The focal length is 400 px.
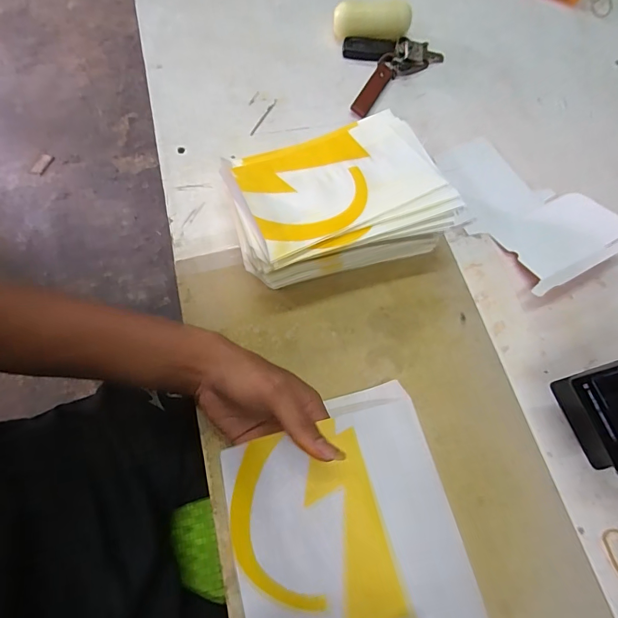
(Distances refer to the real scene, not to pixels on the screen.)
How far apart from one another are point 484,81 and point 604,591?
1.834 feet

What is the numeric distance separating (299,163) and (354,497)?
0.299 metres

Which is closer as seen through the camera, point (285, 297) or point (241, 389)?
point (241, 389)

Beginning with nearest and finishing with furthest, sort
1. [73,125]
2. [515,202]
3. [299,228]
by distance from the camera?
[299,228] < [515,202] < [73,125]

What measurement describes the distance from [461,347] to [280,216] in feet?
0.686

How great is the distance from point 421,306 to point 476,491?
17.0 cm

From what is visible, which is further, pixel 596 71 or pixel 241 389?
pixel 596 71

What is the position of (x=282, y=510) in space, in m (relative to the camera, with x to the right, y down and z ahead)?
(-0.019, 0.148, 0.292)

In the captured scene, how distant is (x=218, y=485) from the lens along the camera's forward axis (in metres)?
0.333

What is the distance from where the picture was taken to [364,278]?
40.7 cm

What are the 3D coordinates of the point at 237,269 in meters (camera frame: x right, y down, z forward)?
(-0.074, -0.041, 0.413)

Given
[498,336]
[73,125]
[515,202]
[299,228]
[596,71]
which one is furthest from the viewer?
[73,125]

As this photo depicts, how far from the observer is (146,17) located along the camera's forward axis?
1.864ft

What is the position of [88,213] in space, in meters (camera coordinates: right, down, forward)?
(-0.718, -0.312, 1.296)

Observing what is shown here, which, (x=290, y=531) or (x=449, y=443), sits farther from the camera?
(x=449, y=443)

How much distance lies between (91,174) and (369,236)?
133.5cm

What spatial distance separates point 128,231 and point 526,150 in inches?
45.16

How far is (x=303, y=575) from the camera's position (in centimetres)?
27.4

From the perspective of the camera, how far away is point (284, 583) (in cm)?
27.5

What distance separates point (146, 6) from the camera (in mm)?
579

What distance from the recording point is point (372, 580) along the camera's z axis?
0.270 metres

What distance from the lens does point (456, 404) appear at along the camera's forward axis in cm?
35.9

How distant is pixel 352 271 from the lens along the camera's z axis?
0.408 m
